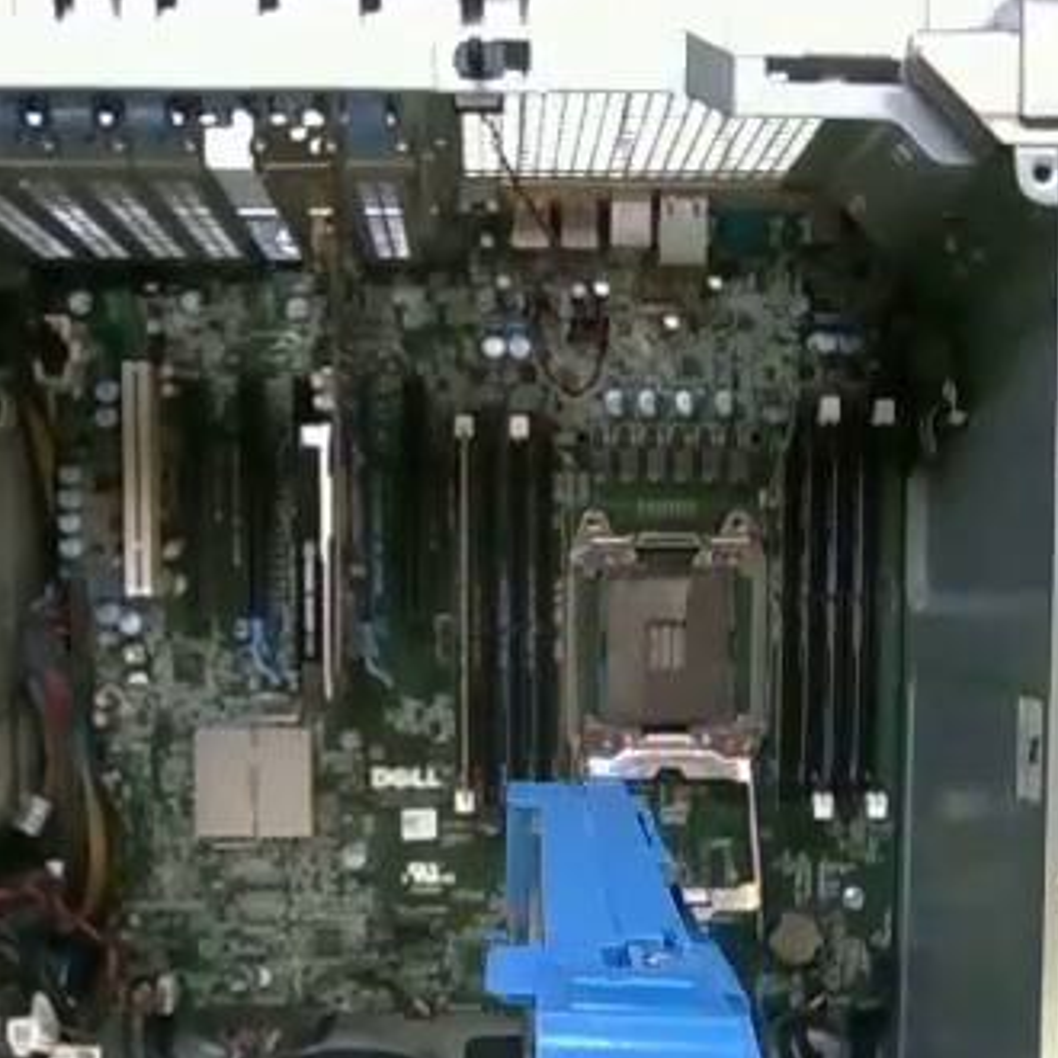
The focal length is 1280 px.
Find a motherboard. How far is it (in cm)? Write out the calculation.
Pixel: (424, 537)
Opposite edges: (83, 647), (896, 593)
Size in the image = √((896 − 83)² + (647 − 593)²) = 815 px
True size ≈ 31.2 cm
Depth = focal length × true size / size in the image = 1280 × 31.2 / 815 = 49.0 cm
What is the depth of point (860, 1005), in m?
0.507
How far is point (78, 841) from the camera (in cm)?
47.8
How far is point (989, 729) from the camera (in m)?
0.409
